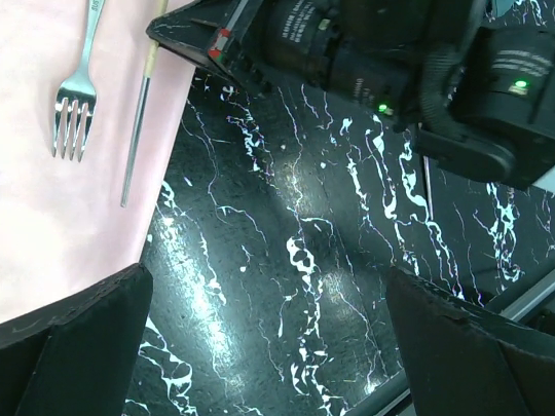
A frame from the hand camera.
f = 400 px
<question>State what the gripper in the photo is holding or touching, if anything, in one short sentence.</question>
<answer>The gripper at the bottom edge is holding nothing; its jaws are open and empty.</answer>
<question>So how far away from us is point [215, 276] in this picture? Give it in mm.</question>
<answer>366 mm</answer>
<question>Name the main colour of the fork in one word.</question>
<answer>Silver</answer>
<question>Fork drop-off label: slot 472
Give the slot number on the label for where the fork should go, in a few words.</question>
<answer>Slot 472</answer>
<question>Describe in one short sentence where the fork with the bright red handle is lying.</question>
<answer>The fork doesn't have a bright red handle; it is a silver metal fork, lying on the pale pink surface.</answer>
